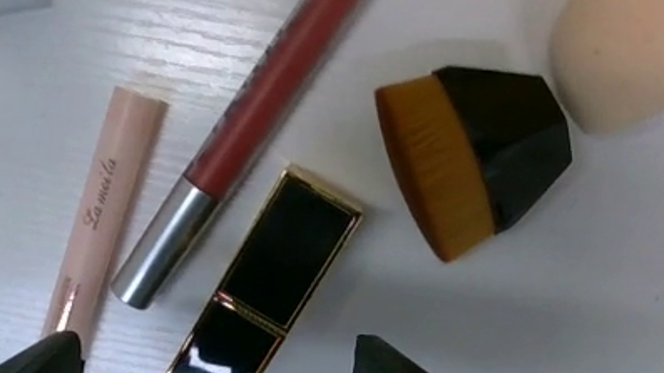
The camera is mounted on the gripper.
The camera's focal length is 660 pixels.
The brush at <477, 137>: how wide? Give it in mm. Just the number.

40

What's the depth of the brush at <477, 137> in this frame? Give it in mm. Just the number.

151

